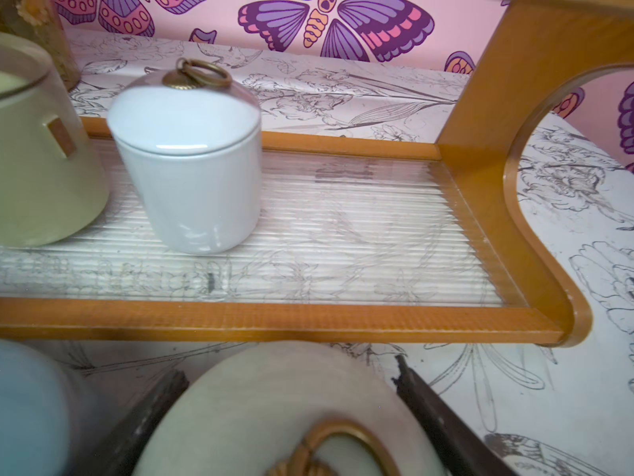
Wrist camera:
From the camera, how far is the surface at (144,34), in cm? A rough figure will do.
approximately 44 centimeters

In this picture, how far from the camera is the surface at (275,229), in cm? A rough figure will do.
approximately 21 centimeters

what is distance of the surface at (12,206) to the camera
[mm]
approximately 131 millimeters

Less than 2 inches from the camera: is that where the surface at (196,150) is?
no

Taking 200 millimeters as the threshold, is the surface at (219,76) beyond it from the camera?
no

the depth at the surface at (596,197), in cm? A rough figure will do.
approximately 32 centimeters

